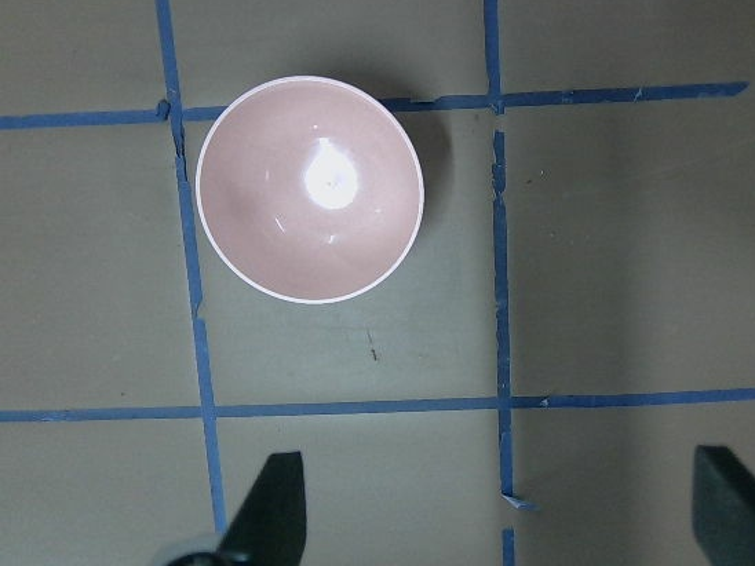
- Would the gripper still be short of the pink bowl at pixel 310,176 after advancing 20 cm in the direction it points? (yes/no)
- yes
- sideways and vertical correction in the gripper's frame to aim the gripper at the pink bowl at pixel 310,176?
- You'd move 113 mm to the left and 69 mm up.
